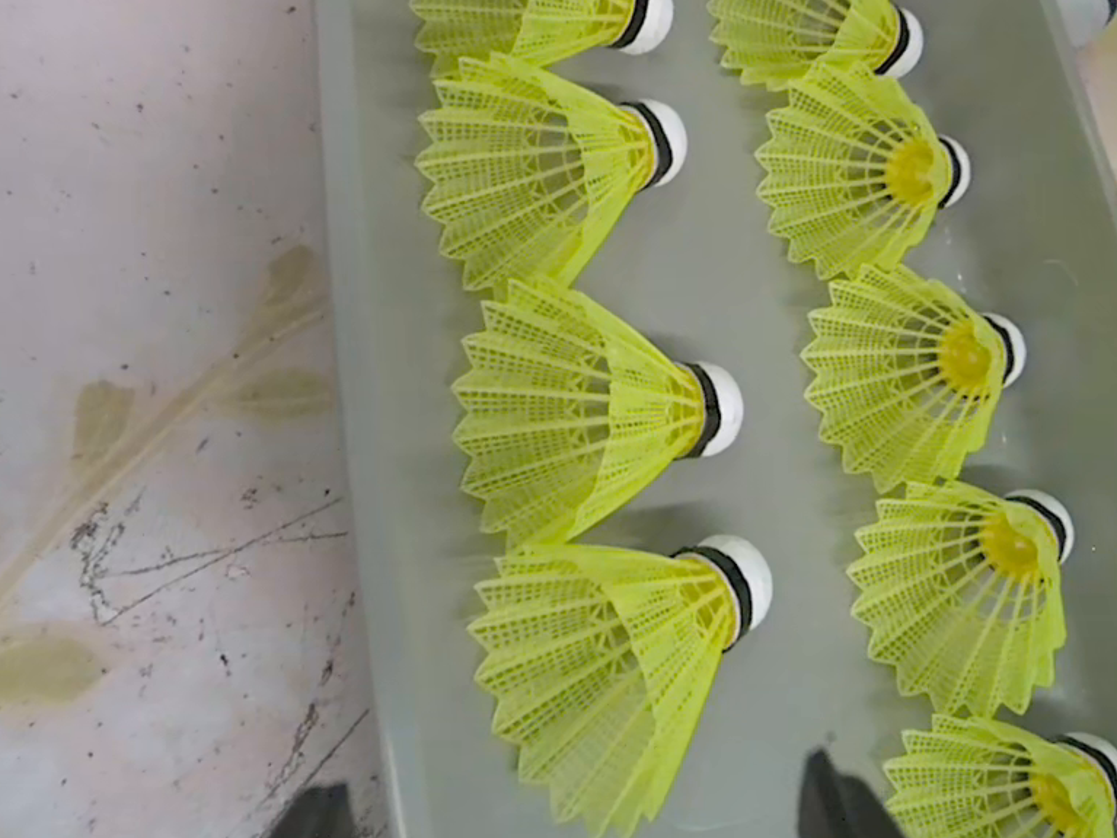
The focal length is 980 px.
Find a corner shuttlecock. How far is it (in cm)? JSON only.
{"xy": [858, 166], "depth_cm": 33.0}
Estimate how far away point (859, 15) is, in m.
0.32
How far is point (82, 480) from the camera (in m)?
0.23
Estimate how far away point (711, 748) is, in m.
0.27
